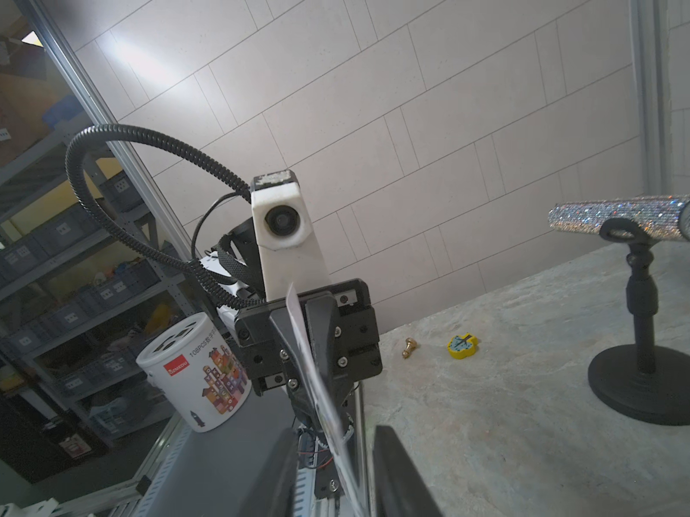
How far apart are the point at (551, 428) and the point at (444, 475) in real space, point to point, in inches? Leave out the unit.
6.0
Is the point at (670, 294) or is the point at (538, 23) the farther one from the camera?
point at (538, 23)
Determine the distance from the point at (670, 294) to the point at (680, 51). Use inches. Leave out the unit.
15.5
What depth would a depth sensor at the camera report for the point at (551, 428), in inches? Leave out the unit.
15.0
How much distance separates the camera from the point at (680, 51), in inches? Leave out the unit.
21.3
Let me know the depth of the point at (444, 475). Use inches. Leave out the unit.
15.1
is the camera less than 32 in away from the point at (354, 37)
yes
